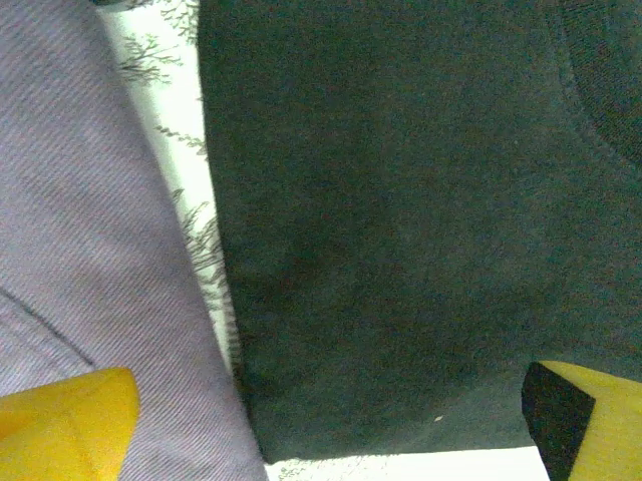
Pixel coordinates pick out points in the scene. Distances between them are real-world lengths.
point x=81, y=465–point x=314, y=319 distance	86 mm.
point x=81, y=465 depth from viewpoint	74 mm.
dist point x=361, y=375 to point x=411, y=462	64 mm.
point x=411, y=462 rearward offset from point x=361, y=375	29 mm.
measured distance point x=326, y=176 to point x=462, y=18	70 mm.
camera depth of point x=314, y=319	148 mm.
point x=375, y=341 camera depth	150 mm.
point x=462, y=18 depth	131 mm.
